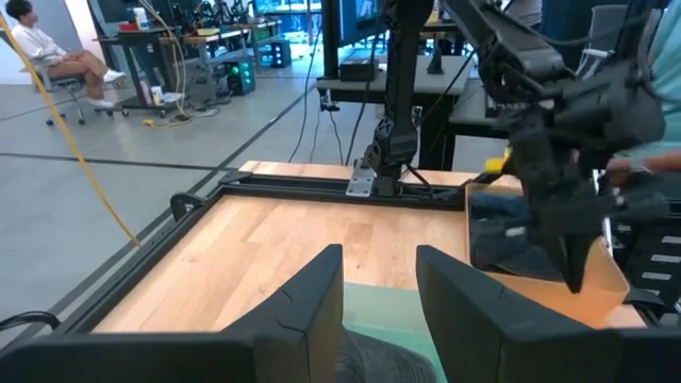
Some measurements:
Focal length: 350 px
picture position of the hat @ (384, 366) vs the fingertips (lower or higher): Lower.
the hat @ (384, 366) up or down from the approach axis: Down.
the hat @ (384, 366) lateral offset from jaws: Right by 3 cm.
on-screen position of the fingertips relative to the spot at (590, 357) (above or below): Above.
